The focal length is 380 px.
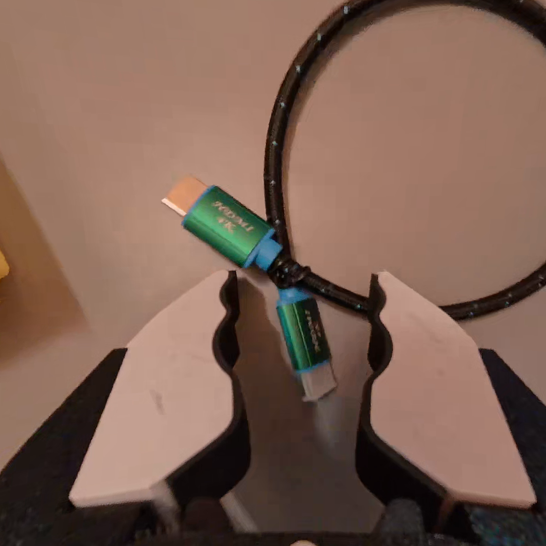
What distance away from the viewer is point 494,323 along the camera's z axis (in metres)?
0.143

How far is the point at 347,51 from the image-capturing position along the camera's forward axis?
15.8cm

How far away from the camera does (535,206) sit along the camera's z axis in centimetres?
14.5

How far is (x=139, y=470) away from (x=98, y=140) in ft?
0.464

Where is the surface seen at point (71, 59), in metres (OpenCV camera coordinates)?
(-0.079, -0.084, 0.169)

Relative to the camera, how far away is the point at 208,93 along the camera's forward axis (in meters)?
0.163

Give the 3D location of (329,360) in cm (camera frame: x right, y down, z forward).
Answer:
(2.4, 3.5, 14.8)

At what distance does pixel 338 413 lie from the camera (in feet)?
0.485

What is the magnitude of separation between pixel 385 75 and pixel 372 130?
22 mm

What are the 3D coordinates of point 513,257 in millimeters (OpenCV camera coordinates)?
(98, -6, 145)

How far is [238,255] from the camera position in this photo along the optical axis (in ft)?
0.475

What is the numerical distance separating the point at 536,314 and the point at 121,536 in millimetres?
157

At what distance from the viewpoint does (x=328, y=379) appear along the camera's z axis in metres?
0.146

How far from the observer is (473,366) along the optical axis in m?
0.080

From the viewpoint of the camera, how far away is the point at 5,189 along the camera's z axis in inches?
6.64

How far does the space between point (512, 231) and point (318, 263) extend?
0.079 metres
